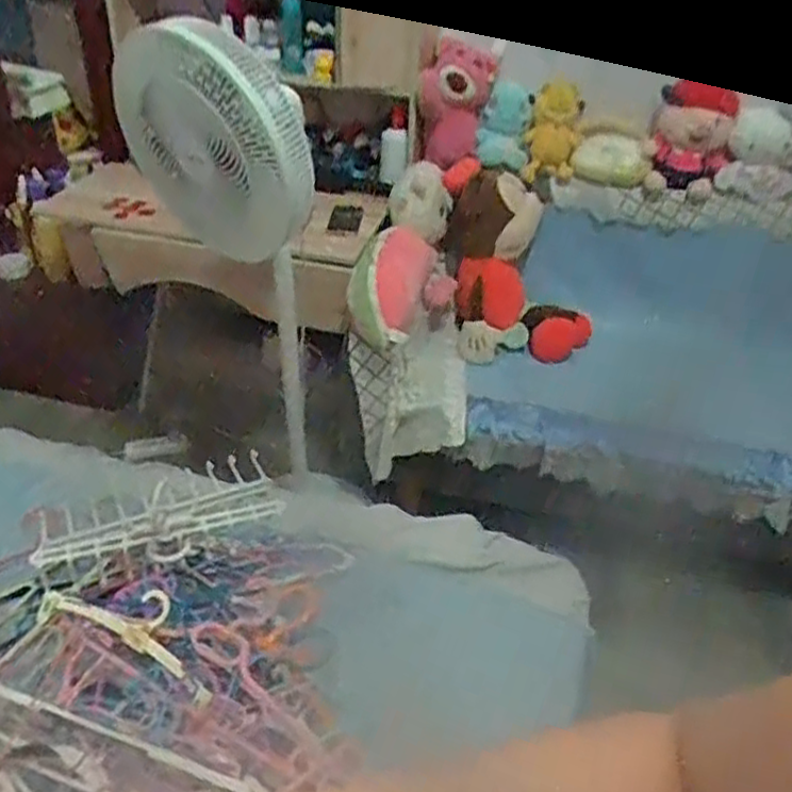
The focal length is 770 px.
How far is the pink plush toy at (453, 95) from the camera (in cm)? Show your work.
Edge pixels: (467, 43), (434, 163)
Physical span ≈ 28.8 cm
Span in the image = √((467 - 434)² + (163 - 43)²) = 124 px
Distance from the camera = focal length × physical span / span in the image = 770 × 28.8 / 124 = 178.8 cm
